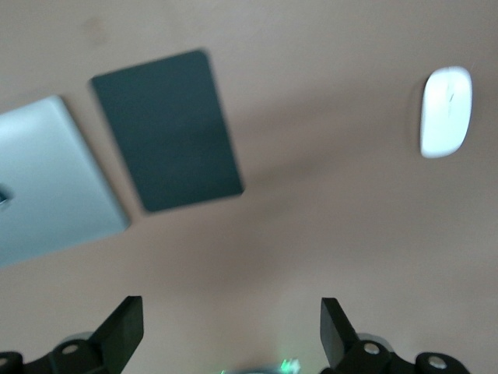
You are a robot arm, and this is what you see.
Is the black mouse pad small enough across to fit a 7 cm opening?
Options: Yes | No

No

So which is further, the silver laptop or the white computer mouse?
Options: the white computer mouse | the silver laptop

the silver laptop

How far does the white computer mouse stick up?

1.8 cm

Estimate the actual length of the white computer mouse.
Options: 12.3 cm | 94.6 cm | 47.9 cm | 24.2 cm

12.3 cm

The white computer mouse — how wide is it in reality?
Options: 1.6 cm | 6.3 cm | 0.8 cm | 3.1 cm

6.3 cm

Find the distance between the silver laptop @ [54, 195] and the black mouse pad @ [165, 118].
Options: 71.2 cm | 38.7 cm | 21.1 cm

21.1 cm

